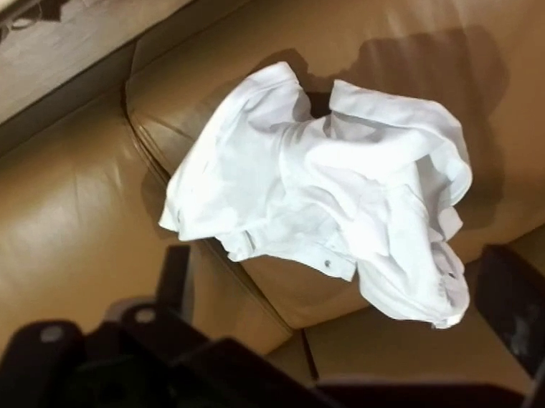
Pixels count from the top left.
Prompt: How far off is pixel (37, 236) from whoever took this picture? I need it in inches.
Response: 26.7

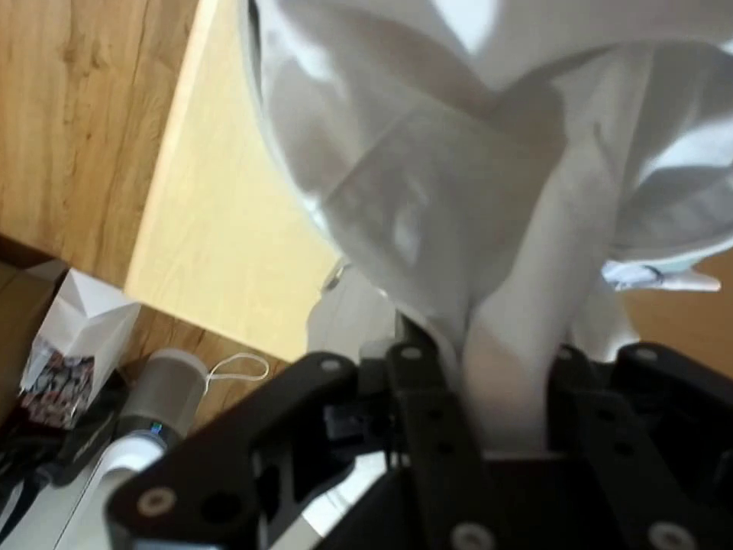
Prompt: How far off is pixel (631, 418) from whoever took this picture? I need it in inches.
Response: 3.9

